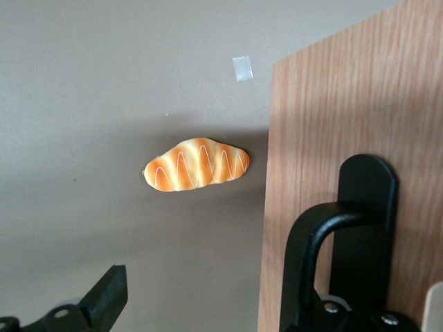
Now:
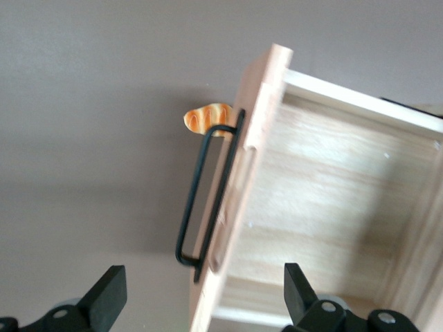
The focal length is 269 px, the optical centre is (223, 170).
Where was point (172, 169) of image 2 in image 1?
[145, 251]
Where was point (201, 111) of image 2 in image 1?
[168, 158]
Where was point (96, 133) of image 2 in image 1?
[5, 235]
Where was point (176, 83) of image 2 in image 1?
[118, 124]
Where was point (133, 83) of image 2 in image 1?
[47, 141]
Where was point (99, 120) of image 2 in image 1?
[4, 214]
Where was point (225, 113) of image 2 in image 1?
[206, 152]
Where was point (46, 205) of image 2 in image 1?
out of view
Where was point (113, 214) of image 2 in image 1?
out of view
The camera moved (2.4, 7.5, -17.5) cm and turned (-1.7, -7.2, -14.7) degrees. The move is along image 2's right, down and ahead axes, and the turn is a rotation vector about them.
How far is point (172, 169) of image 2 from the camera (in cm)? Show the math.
Match in image 1: (145, 251)
Lens distortion: small
Without the rotation = (145, 251) rotated by (1.7, 7.2, 14.7) degrees = (165, 223)
Shift in y = 223 - 169 = 54 px
Pixels from centre = 223 - 170 = 53 px
Depth = (focal length * move down - pixels from centre * move ahead) / shift = (269 * 7.5 - 53 * (-17.5)) / 54 = (2017.5 - (-927.5)) / 54 = 2945 / 54 = 54.5 cm
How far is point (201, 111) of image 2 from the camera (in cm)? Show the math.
Match in image 1: (168, 158)
Lens distortion: small
Without the rotation = (168, 158) rotated by (1.7, 7.2, 14.7) degrees = (208, 141)
Shift in y = 141 - 111 = 30 px
Pixels from centre = 141 - 170 = -29 px
Depth = (focal length * move down - pixels from centre * move ahead) / shift = (269 * 7.5 - (-29) * (-17.5)) / 30 = (2017.5 - 507.5) / 30 = 1510 / 30 = 50.3 cm
